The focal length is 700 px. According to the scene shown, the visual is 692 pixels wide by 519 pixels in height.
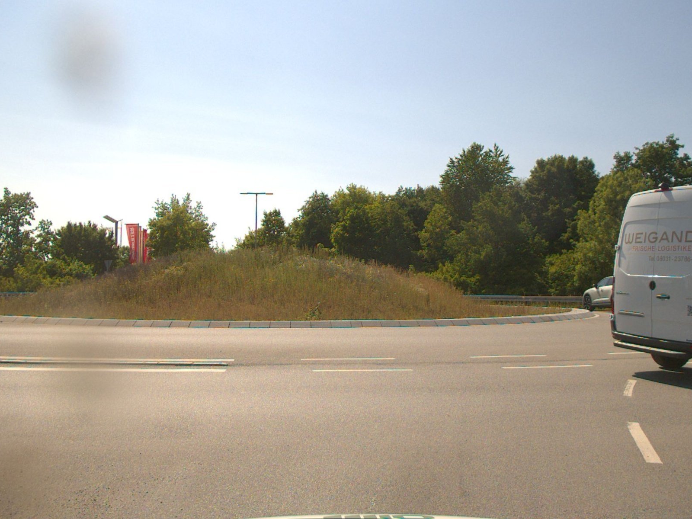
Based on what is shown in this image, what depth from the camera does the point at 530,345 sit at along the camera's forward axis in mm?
13766

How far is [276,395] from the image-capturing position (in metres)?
8.05

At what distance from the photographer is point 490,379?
959cm

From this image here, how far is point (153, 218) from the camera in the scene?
75905 millimetres

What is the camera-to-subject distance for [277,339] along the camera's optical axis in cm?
1461

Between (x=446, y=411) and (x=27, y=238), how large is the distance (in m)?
58.7

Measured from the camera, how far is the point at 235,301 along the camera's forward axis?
23864 mm

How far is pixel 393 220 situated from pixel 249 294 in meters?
46.8

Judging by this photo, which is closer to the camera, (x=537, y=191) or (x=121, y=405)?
(x=121, y=405)

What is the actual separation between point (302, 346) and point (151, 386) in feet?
15.9

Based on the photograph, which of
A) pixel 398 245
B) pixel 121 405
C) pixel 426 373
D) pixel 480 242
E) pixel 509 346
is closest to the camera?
pixel 121 405

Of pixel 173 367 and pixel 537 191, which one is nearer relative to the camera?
pixel 173 367

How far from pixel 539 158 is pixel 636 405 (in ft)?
215

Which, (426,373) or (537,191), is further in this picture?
(537,191)

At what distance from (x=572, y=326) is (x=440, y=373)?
985 cm

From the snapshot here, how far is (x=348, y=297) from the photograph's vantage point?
943 inches

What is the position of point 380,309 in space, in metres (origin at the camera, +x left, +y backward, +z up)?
(-1.16, -23.53, -1.62)

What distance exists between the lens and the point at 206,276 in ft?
91.8

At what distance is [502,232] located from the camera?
5435 centimetres

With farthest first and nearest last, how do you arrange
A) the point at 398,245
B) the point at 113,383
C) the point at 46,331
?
the point at 398,245 > the point at 46,331 > the point at 113,383

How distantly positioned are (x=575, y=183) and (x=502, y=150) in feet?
31.3

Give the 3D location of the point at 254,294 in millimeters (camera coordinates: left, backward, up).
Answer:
(3253, -24659, -1176)

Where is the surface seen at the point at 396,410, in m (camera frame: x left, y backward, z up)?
(-0.52, -7.25, -1.49)
